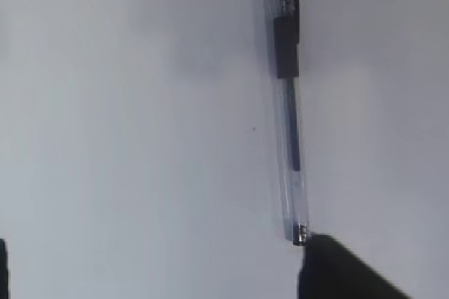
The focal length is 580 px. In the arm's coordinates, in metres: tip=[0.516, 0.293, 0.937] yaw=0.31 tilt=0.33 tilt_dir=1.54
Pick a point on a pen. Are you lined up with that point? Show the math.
Pen: at (285, 86)
Where the gripper would land: (111, 171)
Gap right in the image: about 0.085 m
Gap up in the image: about 0.042 m
Image right, in the arm's axes = (cos(yaw), sin(yaw)) = (cos(0.31), sin(0.31)) = (0.952, 0.305)
Image up, in the arm's axes = (-sin(yaw), cos(yaw)) = (-0.305, 0.952)
Move = gap right * image right + gap up * image up = 0.085 * (0.952, 0.305) + 0.042 * (-0.305, 0.952) = (0.068, 0.066) m
Target = tip + move = (0.516, 0.293) + (0.068, 0.066) = (0.584, 0.359) m
Length of the move = sqrt(0.068^2 + 0.066^2) = 0.095 m
Lined up (within 0.02 m)? 0.095 >= 0.02, so no
